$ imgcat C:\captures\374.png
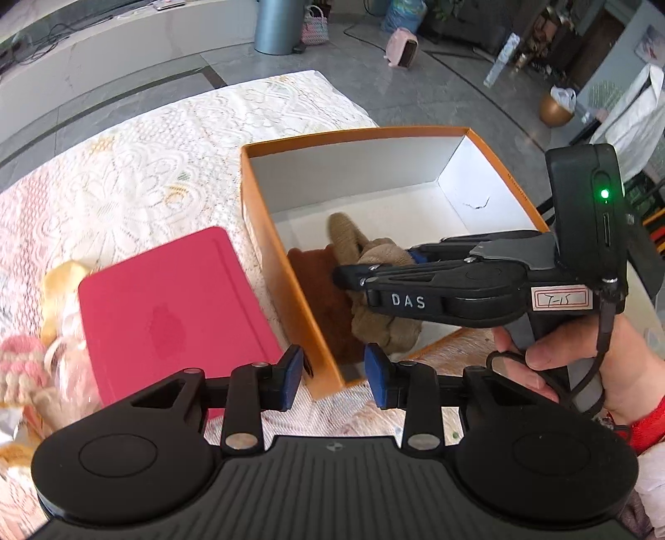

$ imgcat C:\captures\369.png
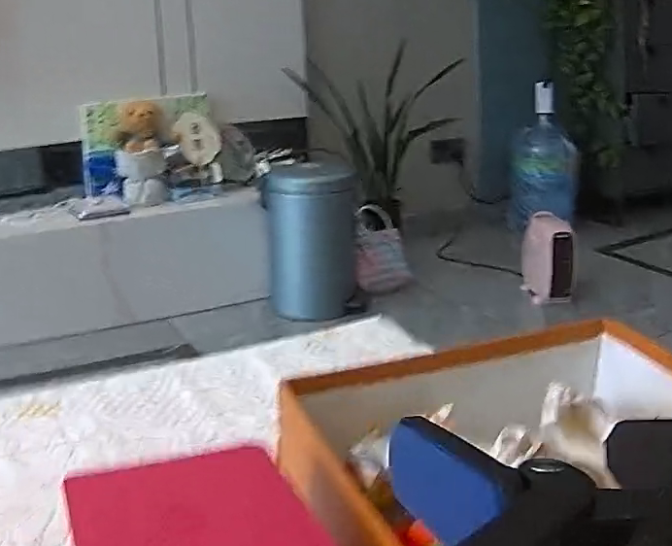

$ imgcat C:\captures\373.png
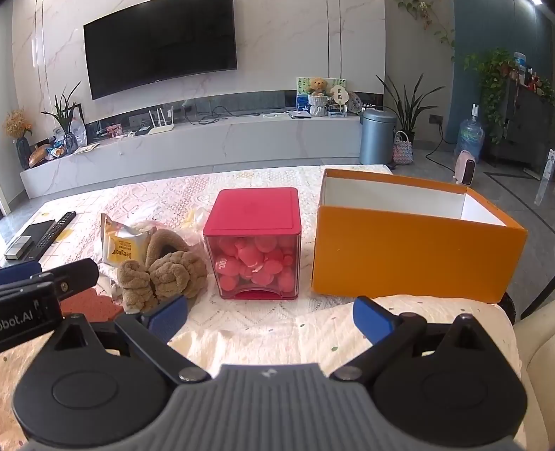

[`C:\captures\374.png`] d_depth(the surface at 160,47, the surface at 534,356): 85.7 centimetres
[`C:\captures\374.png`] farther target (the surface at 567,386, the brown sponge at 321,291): the brown sponge at 321,291
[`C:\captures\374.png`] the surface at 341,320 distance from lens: 27.1 centimetres
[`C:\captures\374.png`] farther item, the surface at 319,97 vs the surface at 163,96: the surface at 163,96
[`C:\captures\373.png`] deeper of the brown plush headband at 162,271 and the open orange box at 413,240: the brown plush headband
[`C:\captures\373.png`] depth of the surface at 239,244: 32.0 centimetres
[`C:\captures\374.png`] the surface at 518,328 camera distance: 15.8 centimetres
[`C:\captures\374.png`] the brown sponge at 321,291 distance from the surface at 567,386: 21.5 centimetres
